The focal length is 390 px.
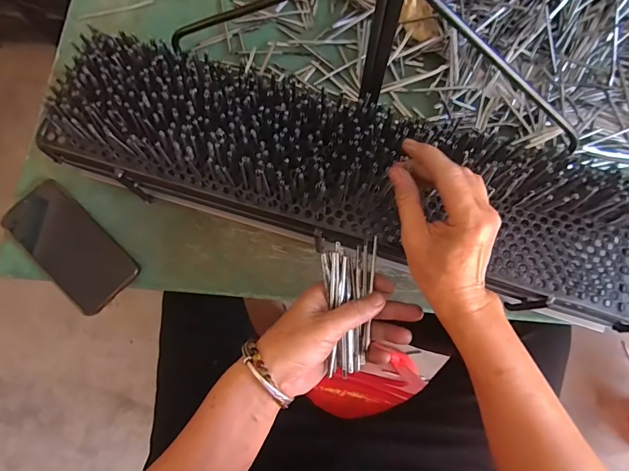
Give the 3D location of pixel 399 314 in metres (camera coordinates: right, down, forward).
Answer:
(0.075, 0.069, 0.341)

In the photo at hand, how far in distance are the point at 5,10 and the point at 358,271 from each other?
1341mm

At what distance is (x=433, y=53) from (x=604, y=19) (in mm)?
205

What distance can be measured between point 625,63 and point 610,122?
0.288 ft

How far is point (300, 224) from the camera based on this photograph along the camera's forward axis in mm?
370

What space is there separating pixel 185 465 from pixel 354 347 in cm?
15.6

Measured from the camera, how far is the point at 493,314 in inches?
11.64

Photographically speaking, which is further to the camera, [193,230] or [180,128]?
[193,230]

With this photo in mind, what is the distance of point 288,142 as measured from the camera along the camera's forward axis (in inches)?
13.83

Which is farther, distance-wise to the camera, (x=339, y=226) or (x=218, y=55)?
(x=218, y=55)

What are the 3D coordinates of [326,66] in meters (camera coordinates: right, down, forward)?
(0.016, -0.224, 0.514)

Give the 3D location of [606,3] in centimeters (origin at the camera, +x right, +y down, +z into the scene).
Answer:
(36.0, -28.7, 47.5)

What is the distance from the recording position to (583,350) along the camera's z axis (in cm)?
100.0

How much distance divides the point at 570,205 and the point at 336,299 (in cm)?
24.4

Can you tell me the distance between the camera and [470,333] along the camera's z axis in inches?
11.37

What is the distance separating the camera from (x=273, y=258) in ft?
1.47

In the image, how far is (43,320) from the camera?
40.88 inches

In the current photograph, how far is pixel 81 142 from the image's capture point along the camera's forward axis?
395 millimetres

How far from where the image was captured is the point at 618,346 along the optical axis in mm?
1011

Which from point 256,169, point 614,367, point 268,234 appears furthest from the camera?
point 614,367

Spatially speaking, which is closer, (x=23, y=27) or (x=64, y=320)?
(x=64, y=320)

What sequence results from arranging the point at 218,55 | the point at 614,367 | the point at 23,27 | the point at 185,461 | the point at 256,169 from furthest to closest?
the point at 23,27 > the point at 614,367 > the point at 218,55 > the point at 256,169 > the point at 185,461

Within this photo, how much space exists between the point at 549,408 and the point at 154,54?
0.46 meters
